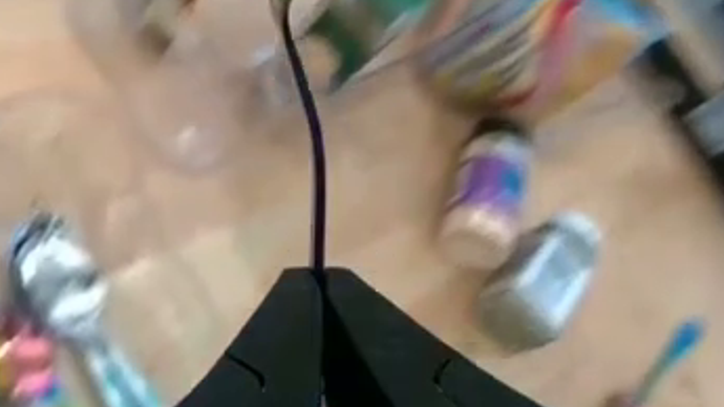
[request] How much is the distance from the surface at x=74, y=59 to the surface at x=689, y=227? A rough figure will do.
[reply] about 0.57 m
[request] Say the depth of the surface at x=38, y=168. A rough figure will do.
[reply] about 0.34 m
[request] distance camera the surface at x=689, y=227
A rough figure will do.
[reply] about 0.69 m
[request] How far away from the viewer does the surface at x=649, y=91 sit? A rough figure will do.
[reply] about 0.76 m
[request] Is the surface at x=246, y=183 more than 0.7 m from where the picture was taken? (yes/no)
[reply] no
